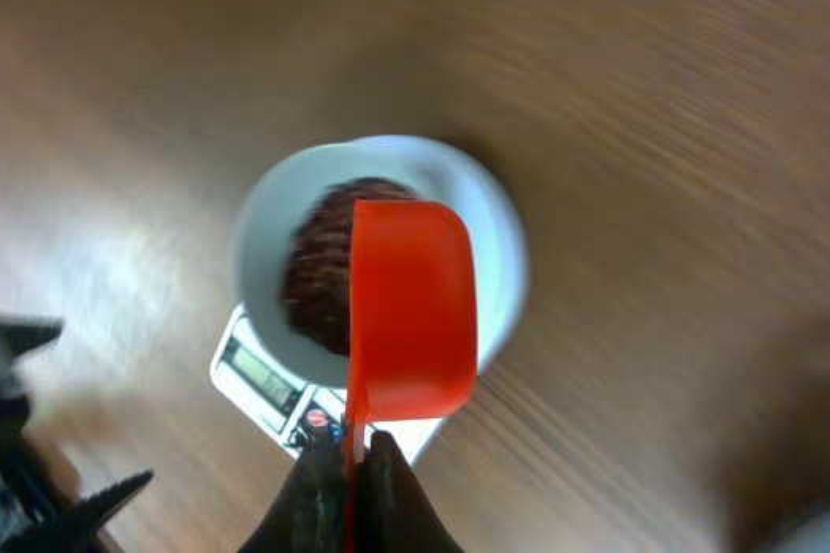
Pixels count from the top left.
The gripper-frame move from the fingertips to the white bowl at (325, 165) is 2.0 cm left, 0.7 cm up and 19.6 cm forward.
The camera is separated from the white scale at (273, 395) by 34.9 cm.
The TCP must translate sideways to align with the white scale at (273, 395), by 6.1 cm left.
